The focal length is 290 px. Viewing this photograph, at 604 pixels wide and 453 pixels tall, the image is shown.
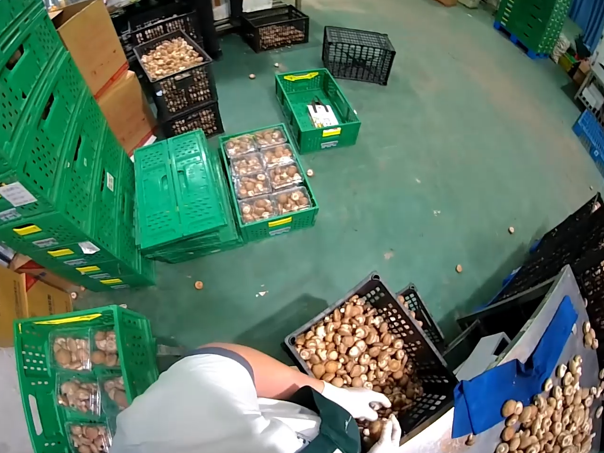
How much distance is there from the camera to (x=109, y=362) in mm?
618

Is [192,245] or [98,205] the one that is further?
[192,245]

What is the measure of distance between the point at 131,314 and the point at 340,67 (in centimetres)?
217.0

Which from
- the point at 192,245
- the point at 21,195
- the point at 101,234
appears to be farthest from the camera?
the point at 192,245

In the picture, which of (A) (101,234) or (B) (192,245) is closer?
(A) (101,234)

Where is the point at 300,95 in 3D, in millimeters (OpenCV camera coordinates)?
(16, -903, 1878)

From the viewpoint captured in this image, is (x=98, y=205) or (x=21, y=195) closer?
(x=21, y=195)

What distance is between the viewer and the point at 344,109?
1.772 m

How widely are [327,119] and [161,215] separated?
1248 mm

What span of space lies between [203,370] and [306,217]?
4.045ft

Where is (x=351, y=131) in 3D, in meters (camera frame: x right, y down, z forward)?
(0.317, -0.574, 1.711)

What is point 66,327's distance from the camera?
640 mm

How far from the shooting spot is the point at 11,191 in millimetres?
459

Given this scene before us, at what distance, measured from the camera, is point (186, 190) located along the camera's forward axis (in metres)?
1.229

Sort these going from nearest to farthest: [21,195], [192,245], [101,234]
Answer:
1. [21,195]
2. [101,234]
3. [192,245]

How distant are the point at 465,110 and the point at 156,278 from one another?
2.150 metres

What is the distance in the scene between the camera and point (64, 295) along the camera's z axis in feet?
3.812

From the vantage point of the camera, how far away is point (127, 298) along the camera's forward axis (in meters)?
1.280

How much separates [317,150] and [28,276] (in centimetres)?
178.1

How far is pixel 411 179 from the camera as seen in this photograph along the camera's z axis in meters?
1.735

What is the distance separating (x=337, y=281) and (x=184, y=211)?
2.657 feet

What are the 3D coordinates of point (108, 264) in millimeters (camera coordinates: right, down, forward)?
(-787, 174, 997)

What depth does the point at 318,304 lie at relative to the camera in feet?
4.573
